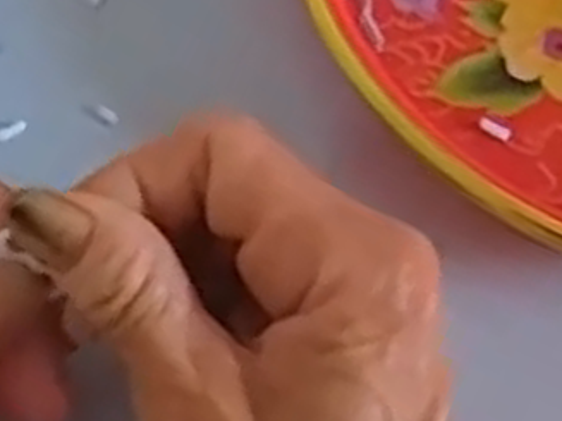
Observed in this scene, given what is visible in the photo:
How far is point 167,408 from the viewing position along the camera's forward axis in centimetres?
23.9

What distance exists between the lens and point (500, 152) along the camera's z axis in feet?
1.080

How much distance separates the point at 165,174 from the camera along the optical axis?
0.257 meters

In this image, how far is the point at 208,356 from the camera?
9.57 inches

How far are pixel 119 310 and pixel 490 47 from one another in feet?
0.471

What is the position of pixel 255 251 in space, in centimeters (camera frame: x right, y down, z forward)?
(-0.5, 0.8, 25.1)

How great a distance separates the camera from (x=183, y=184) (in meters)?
0.256

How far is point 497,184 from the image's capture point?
327mm

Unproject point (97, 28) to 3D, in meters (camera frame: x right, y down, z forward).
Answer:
(-0.049, -0.049, 0.342)

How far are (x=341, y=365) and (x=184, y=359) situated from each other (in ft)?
0.094

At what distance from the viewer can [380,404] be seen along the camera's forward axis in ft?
0.781

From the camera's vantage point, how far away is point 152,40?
34.1 cm

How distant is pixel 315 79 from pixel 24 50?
78 millimetres

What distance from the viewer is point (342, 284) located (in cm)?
24.2

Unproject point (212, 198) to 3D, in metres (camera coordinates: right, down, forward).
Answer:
(-0.014, -0.002, 0.254)
